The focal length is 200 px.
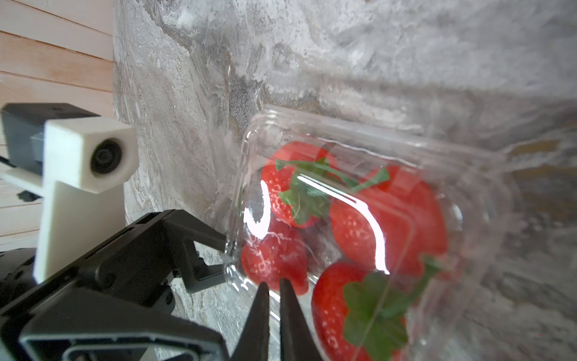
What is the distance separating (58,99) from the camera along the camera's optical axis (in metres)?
0.427

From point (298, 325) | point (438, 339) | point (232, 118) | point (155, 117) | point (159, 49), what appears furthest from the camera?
point (155, 117)

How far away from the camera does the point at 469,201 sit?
7.7 cm

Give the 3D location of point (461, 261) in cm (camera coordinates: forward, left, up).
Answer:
(8.0, -7.3, -3.1)

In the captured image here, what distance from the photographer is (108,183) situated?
106mm

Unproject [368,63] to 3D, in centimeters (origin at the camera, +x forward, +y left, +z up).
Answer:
(9.7, -4.4, 5.1)

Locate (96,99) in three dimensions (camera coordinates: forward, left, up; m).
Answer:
(0.463, 0.415, 0.169)

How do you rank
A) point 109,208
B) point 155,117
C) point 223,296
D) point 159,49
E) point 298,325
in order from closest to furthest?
point 298,325 → point 109,208 → point 223,296 → point 159,49 → point 155,117

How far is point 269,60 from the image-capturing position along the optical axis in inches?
5.42

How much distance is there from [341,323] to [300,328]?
0.072 feet

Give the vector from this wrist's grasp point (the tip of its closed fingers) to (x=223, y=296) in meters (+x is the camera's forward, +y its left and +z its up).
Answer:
(0.107, 0.054, -0.060)

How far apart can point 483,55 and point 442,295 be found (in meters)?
0.088

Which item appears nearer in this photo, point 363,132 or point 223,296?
point 363,132

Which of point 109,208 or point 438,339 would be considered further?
point 109,208

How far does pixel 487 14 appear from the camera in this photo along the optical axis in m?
0.070

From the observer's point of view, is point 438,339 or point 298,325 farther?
point 438,339

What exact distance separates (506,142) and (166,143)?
30.1 cm

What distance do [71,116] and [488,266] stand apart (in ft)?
0.613

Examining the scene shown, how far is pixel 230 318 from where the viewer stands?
19.9 cm

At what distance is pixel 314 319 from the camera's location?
0.086 metres

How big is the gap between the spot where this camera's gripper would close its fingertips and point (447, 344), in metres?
0.074

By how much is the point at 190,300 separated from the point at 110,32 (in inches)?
20.77

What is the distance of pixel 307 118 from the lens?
0.399 ft

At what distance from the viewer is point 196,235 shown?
14.3 cm

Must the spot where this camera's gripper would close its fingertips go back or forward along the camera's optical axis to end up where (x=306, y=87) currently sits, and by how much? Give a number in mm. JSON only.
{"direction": "forward", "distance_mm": 25}

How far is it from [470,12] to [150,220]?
0.624 feet

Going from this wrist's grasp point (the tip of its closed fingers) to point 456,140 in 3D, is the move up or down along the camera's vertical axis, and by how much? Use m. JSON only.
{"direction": "up", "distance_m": 0.064}
